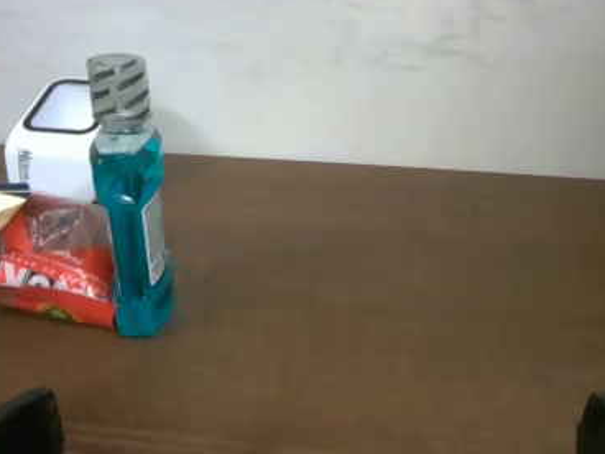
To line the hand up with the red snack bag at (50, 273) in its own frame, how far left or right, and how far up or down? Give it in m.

left by 0.177 metres, then down by 0.105 metres

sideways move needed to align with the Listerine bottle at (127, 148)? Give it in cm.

left by 10.8 centimetres

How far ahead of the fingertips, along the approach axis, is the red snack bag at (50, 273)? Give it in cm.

23.0 centimetres

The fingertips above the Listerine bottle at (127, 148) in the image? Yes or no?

no

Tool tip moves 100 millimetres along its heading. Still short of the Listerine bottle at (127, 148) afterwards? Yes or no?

yes

